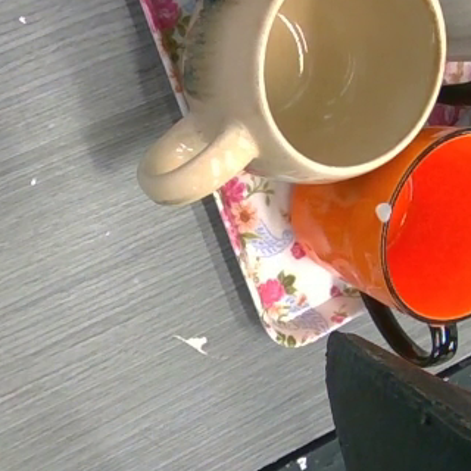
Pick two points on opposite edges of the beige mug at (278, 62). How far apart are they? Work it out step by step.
Actual size ~ 10.5 cm
Opposite edges: (183, 77), (445, 38)
Size in pixels = sqrt((445 - 183)**2 + (77 - 38)**2) = 265 px
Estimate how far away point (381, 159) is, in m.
0.255
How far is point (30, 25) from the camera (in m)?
0.288
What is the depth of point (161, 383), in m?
0.357
